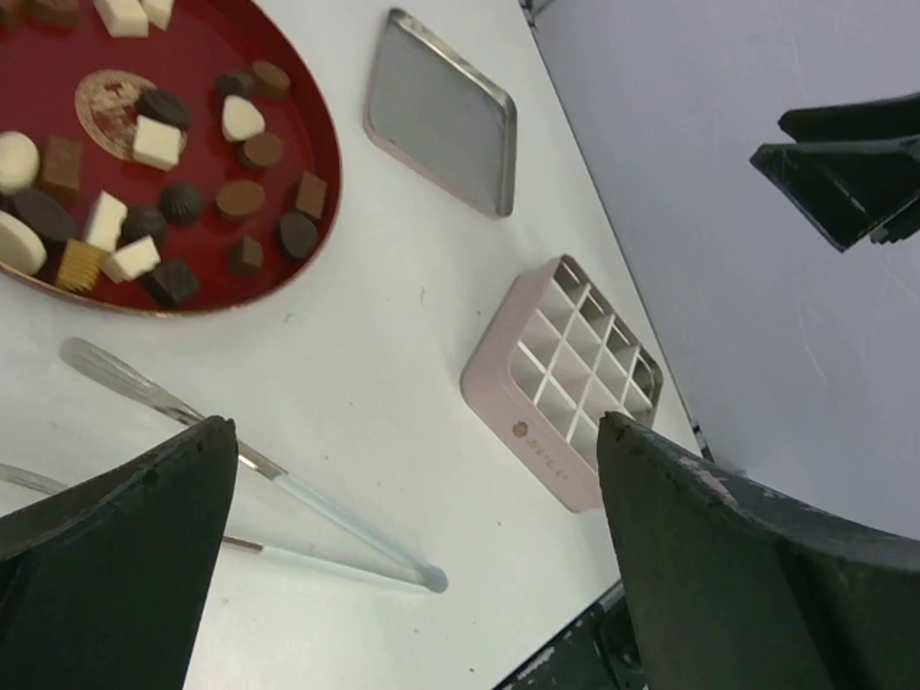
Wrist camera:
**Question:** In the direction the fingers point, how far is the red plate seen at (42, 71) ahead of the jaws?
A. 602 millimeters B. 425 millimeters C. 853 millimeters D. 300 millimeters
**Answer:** D. 300 millimeters

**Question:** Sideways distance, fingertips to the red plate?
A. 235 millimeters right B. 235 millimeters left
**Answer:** B. 235 millimeters left

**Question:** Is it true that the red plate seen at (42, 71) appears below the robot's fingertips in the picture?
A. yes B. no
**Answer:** B. no

